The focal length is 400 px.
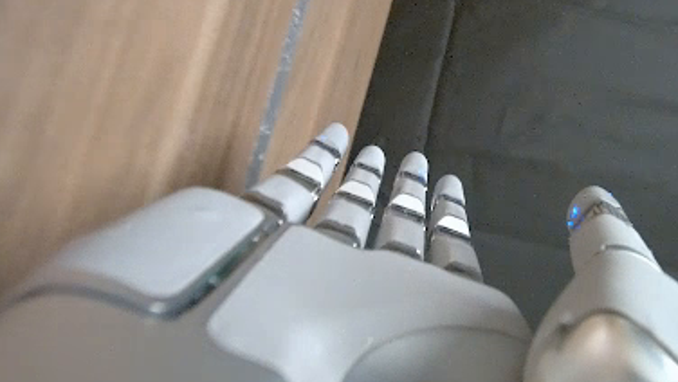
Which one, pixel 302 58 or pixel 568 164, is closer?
pixel 302 58

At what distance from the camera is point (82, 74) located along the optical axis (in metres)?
0.13

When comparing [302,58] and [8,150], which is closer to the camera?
[8,150]

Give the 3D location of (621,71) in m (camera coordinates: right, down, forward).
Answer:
(0.373, -0.147, 0.453)

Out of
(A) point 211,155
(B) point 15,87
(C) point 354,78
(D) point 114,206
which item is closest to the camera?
(B) point 15,87

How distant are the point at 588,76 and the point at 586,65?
0.01 m

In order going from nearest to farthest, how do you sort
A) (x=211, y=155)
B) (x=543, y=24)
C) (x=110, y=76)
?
(x=110, y=76), (x=211, y=155), (x=543, y=24)

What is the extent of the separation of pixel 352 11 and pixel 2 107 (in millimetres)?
272

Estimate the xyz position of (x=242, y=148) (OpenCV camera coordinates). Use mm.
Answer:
(-49, -22, 238)

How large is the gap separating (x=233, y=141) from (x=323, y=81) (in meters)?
0.12

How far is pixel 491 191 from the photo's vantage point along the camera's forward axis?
19.50 inches

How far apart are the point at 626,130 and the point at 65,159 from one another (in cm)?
55.8

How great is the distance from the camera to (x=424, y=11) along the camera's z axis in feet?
1.65

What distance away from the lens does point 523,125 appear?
1.583 ft

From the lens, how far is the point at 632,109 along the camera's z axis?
1.485 feet

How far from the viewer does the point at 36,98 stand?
12.5 cm

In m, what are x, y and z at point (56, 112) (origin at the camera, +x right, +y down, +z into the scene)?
(-0.074, -0.021, 0.132)

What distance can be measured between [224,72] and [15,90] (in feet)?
0.29

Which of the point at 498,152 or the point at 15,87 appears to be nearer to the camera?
the point at 15,87

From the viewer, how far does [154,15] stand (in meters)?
0.15

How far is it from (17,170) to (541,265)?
510 millimetres

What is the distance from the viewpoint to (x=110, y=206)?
0.535 feet

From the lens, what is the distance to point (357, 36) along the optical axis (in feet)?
1.27
